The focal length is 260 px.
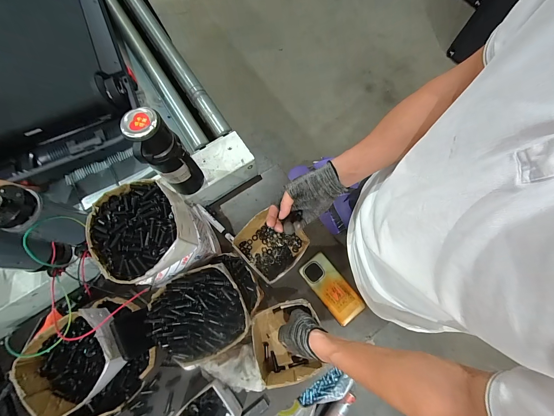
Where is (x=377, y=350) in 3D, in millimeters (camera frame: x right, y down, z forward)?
(150, 214, 385)

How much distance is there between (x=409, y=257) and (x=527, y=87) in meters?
0.202

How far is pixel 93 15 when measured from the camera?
720mm

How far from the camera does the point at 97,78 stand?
588mm

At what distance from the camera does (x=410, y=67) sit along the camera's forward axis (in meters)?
1.686

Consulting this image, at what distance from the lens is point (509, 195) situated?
0.201 meters

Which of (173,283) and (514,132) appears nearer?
(514,132)

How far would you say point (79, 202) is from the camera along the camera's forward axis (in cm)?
62.6

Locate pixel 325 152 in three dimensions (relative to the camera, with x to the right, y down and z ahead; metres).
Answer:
(0.283, -0.322, 1.486)

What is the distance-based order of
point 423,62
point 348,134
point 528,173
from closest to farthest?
point 528,173 → point 348,134 → point 423,62

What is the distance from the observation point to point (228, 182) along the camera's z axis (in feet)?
2.209

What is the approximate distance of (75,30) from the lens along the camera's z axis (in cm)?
71.8

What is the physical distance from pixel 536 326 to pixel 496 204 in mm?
92

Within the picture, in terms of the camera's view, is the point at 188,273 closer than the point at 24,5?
Yes

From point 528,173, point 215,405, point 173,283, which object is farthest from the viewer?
point 215,405

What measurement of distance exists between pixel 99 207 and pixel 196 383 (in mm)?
433

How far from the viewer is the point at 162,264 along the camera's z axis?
40.5cm

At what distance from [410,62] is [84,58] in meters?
1.794

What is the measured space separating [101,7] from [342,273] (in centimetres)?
96.6

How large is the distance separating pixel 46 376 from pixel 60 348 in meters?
0.055

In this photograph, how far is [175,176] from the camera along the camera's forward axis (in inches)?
20.52

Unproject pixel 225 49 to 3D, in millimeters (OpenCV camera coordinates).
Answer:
(-316, -968, 1566)

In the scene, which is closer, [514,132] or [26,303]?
[514,132]
